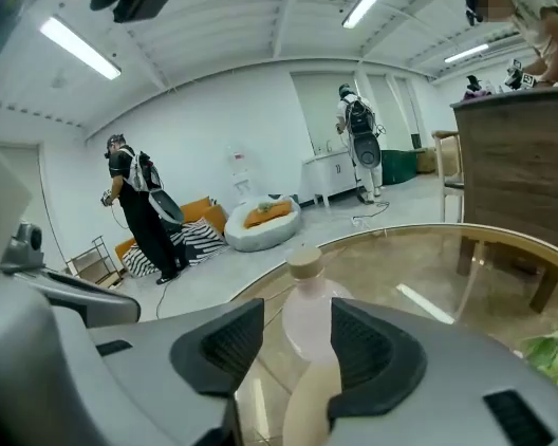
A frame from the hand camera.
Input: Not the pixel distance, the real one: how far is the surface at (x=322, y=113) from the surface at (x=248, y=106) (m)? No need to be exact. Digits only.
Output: 1.32
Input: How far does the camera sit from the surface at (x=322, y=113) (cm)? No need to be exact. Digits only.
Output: 247
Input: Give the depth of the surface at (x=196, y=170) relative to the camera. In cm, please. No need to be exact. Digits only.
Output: 234
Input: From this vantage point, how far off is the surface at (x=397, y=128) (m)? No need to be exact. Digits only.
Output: 2.73
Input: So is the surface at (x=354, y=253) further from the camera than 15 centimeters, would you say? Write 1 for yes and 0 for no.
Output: 1
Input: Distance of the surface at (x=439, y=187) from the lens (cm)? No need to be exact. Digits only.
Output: 155
